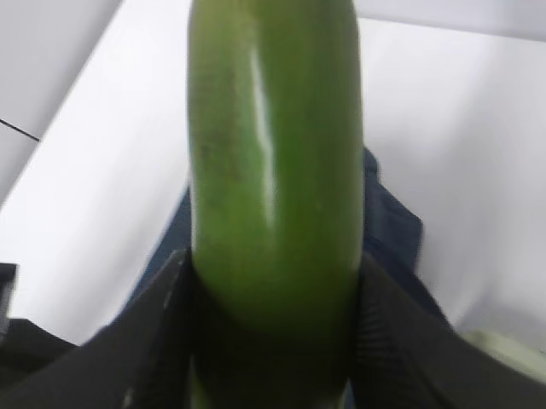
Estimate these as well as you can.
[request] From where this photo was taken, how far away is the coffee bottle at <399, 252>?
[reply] This photo doesn't show any coffee bottle.
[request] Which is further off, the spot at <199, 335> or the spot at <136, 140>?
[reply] The spot at <136, 140>
